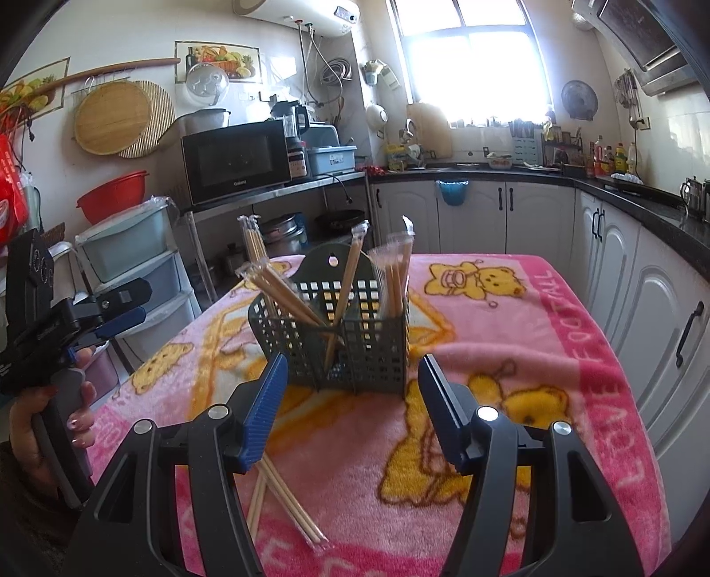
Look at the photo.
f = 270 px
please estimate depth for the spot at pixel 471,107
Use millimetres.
Estimated at 1575 mm.
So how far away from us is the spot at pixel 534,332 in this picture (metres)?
Roughly 0.341 m from the viewpoint.
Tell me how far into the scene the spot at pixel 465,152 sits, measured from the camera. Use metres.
Close to 1.717 m.
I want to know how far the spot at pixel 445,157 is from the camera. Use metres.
1.786 m or so.
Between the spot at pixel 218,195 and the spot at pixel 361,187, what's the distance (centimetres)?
Looks like 103.5 cm.
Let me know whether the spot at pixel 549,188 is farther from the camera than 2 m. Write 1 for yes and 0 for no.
0
